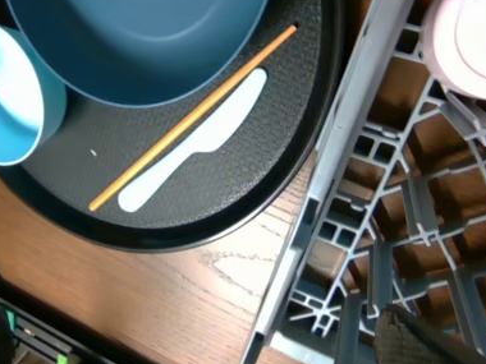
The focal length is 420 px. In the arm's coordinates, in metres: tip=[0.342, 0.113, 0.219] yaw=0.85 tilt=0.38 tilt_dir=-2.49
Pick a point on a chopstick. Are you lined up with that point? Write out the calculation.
Chopstick: pixel (230, 83)
Spot straight below the gripper: (311, 141)
Offset right in the picture ≈ -0.062 m
Offset up in the picture ≈ 0.034 m
Picture right, in the arm's axes = (cos(yaw), sin(yaw)) = (cos(0.85), sin(0.85)) = (0.660, 0.751)
Picture up, in the arm's axes = (-sin(yaw), cos(yaw)) = (-0.751, 0.660)
Move = offset right × picture right + offset up × picture up = -0.062 × (0.660, 0.751) + 0.034 × (-0.751, 0.660) = (-0.066, -0.024) m
New position = tip + move = (0.342, 0.113) + (-0.066, -0.024) = (0.276, 0.089) m
Distance to move = √((-0.066)² + (-0.024)²) = 0.070 m
Lined up (within 0.02 m)? 0.070 ≥ 0.02, so no
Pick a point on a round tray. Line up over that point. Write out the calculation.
Round tray: pixel (228, 183)
Spot straight below the gripper: (311, 141)
Offset right in the picture ≈ -0.063 m
Offset up in the picture ≈ -0.045 m
Picture right, in the arm's axes = (cos(yaw), sin(yaw)) = (cos(0.85), sin(0.85)) = (0.660, 0.751)
Picture up, in the arm's axes = (-sin(yaw), cos(yaw)) = (-0.751, 0.660)
Move = offset right × picture right + offset up × picture up = -0.063 × (0.660, 0.751) + (-0.045) × (-0.751, 0.660) = (-0.008, -0.077) m
New position = tip + move = (0.342, 0.113) + (-0.008, -0.077) = (0.334, 0.036) m
Distance to move = √((-0.008)² + (-0.077)²) = 0.077 m
Lined up before moving (within 0.02 m)? 0.077 ≥ 0.02, so no
